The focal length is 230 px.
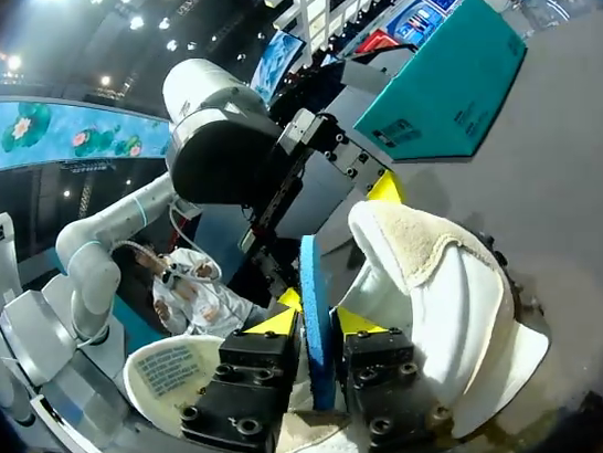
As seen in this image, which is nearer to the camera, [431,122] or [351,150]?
[351,150]

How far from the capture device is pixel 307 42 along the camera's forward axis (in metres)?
5.417

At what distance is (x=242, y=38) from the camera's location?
4.636m

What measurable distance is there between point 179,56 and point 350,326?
6325 millimetres

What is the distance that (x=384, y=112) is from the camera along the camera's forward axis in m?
0.333

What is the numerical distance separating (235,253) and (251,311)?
4.612 ft

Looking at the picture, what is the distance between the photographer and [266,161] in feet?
0.563

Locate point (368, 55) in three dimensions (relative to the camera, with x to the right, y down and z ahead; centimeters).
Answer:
(73.1, -196.0, 208.4)

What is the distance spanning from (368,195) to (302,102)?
2.600 metres

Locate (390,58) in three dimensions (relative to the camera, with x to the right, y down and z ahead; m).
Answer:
(0.997, -1.964, 2.060)

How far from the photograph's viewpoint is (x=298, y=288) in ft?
0.567

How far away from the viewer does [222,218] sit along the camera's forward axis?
2692 mm

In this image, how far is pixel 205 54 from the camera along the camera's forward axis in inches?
172.12

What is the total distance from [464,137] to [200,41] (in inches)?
249.21

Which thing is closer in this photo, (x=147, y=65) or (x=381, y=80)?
(x=381, y=80)

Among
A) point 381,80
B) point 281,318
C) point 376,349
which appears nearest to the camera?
point 376,349

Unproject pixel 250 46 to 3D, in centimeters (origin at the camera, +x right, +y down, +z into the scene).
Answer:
(-152.0, -496.7, 500.5)

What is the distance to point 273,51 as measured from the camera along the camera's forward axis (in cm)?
533.9

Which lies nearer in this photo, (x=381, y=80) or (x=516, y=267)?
(x=516, y=267)

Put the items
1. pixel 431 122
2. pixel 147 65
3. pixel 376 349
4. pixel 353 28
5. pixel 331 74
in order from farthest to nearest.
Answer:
pixel 353 28
pixel 147 65
pixel 331 74
pixel 431 122
pixel 376 349

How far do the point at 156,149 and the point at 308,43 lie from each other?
528.8 centimetres

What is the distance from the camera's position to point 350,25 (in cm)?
511.8

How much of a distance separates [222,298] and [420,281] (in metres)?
1.491
